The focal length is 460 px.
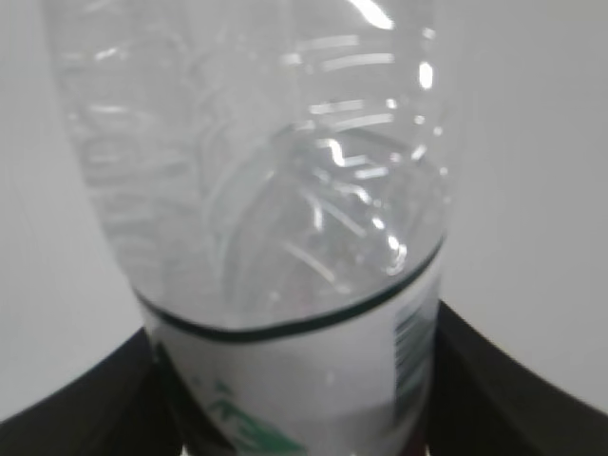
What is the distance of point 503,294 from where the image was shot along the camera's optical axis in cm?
29.4

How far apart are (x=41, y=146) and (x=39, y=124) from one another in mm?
17

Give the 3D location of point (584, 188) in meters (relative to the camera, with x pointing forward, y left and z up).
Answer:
(0.290, -0.172, 0.014)

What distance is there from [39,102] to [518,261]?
34.3 cm

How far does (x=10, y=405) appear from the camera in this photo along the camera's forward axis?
1.027 ft

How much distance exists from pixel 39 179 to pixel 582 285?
36.4cm

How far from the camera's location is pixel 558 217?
0.958 ft

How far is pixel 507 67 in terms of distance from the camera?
11.69 inches

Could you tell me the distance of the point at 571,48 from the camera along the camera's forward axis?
0.956 feet

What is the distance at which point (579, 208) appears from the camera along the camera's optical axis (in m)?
0.291

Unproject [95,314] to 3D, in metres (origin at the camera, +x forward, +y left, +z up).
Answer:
(0.318, 0.143, -0.070)

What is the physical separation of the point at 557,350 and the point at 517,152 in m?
0.123

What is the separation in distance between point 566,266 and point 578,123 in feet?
0.293

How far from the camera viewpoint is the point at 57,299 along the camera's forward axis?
32.0 cm

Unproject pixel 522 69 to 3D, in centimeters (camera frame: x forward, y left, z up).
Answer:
(29.6, -13.6, 8.9)

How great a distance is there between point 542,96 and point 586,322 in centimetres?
14.2

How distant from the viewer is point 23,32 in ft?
1.110

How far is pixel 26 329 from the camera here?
0.325 metres
